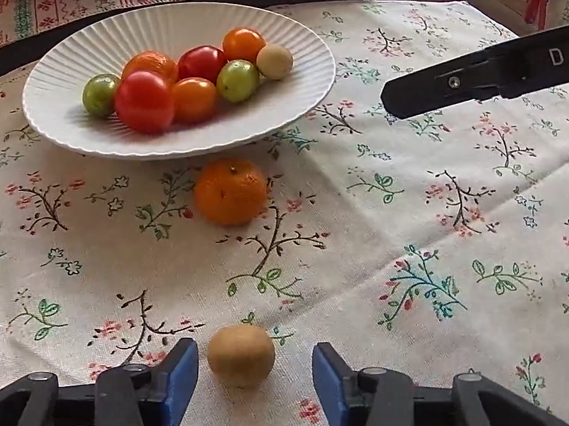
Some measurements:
With y pointing up, when moving the mouse from the small brown fruit at (x=242, y=356) to the lone mandarin at (x=231, y=191), is the vertical offset negative or positive?
[a] positive
[b] negative
a
After turning the picture upside down, would the small brown fruit at (x=242, y=356) end up nearer the bottom edge than the lone mandarin at (x=231, y=191)?
[a] no
[b] yes
a
